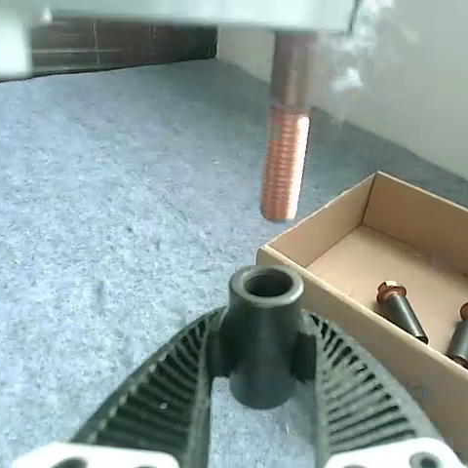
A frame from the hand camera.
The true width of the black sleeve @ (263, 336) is 1.0 in.
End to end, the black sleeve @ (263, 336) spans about 1.5 in.
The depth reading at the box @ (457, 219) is 13.0 in.
